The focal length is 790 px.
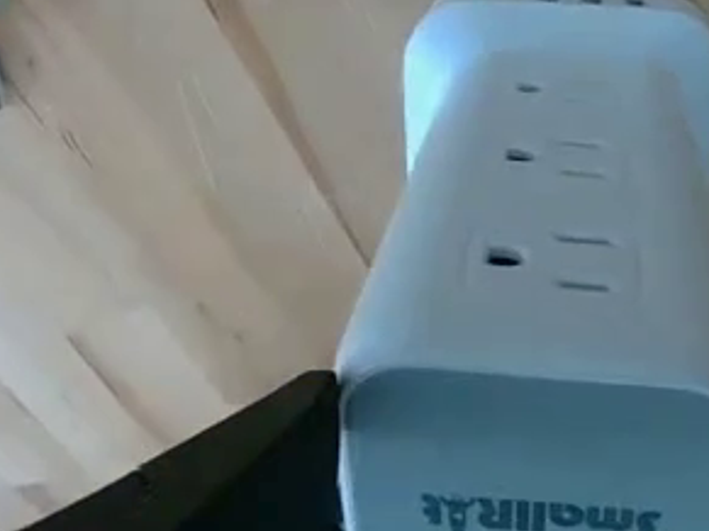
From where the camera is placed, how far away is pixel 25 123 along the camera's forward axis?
11.41 inches

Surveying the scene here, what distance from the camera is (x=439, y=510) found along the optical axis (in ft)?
0.363

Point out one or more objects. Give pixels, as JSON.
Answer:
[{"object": "white power tower", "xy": [554, 283]}]

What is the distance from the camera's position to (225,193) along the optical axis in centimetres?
28.6

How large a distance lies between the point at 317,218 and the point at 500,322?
0.181 metres

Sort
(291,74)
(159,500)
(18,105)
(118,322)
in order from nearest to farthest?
(159,500) → (291,74) → (18,105) → (118,322)

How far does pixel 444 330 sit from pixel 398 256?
21 millimetres

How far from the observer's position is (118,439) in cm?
37.8

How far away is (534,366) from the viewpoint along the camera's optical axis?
9.9cm

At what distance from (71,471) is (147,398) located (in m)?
0.074

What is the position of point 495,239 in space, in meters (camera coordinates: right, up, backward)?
(0.023, 0.004, -0.124)

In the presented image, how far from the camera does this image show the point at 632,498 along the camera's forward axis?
0.103 metres

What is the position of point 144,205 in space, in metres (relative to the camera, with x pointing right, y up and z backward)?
(-0.072, 0.021, -0.297)

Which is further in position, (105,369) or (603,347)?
(105,369)

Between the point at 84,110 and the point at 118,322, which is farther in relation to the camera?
the point at 118,322

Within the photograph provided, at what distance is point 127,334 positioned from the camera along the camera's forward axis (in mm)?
338

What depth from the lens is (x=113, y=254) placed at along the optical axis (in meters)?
0.315
